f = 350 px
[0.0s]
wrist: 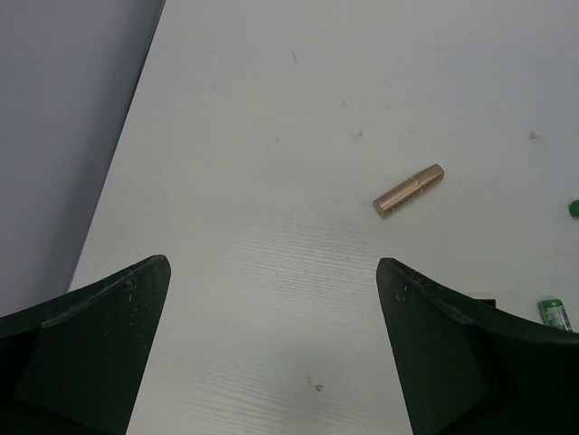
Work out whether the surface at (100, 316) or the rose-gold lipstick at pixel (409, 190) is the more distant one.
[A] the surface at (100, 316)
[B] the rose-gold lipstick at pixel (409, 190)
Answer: B
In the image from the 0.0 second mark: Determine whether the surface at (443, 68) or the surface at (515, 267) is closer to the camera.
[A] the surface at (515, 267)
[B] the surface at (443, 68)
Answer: A
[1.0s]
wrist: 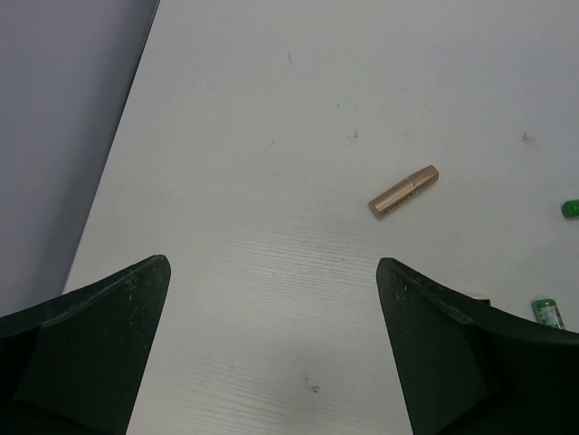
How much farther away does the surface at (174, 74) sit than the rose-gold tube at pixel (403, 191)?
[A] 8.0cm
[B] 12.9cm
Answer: A
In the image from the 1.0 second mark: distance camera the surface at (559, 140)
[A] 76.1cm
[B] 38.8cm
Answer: B
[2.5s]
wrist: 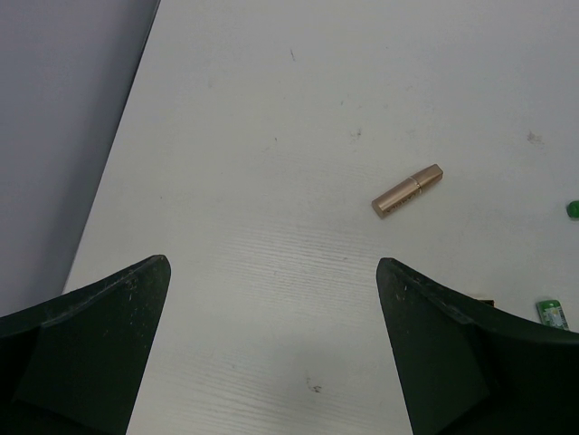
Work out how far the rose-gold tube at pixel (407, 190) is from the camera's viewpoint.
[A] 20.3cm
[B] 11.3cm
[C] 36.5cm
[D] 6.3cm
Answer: C
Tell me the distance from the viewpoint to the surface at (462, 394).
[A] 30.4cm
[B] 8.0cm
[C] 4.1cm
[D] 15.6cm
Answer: B
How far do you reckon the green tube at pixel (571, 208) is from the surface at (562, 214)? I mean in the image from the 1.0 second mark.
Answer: 1.2cm.
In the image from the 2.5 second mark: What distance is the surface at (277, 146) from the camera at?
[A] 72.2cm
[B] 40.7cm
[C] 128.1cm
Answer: B
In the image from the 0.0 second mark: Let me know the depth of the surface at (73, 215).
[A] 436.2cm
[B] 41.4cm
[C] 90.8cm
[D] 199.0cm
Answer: B
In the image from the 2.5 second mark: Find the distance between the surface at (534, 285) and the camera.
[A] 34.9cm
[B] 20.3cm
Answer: A
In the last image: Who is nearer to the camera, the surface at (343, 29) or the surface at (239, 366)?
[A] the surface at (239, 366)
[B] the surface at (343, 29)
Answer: A
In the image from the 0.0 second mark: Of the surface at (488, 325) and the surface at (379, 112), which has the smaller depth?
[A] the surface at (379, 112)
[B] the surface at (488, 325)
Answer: B
